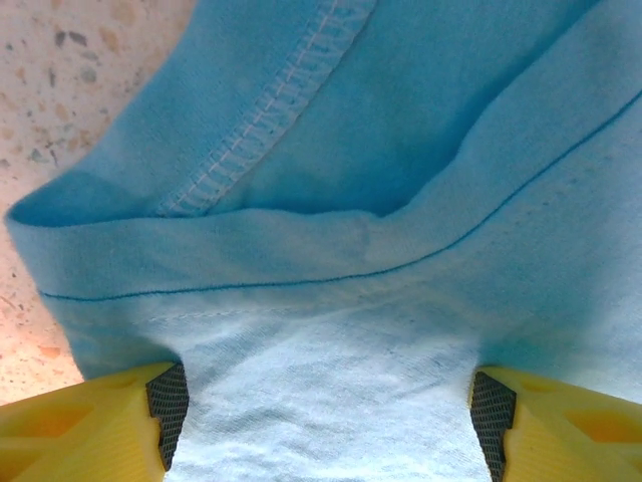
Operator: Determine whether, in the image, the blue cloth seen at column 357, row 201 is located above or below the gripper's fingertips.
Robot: above
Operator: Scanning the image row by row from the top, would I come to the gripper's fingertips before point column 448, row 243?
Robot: no
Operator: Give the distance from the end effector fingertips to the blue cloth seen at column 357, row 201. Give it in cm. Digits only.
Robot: 4.7
